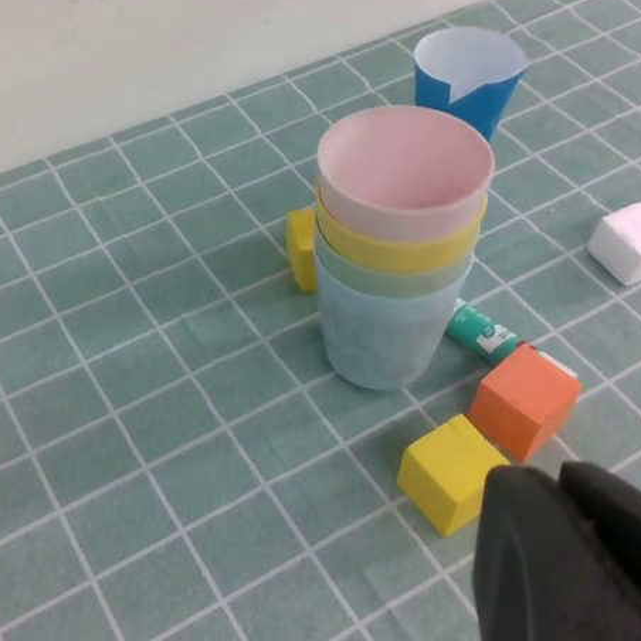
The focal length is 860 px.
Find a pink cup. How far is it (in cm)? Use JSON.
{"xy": [406, 172], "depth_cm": 41.9}
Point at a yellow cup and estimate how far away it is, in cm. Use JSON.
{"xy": [387, 257], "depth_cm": 38.0}
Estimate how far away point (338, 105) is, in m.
0.648
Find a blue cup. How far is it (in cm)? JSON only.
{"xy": [468, 67], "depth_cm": 46.2}
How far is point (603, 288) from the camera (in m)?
0.516
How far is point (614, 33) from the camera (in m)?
0.698
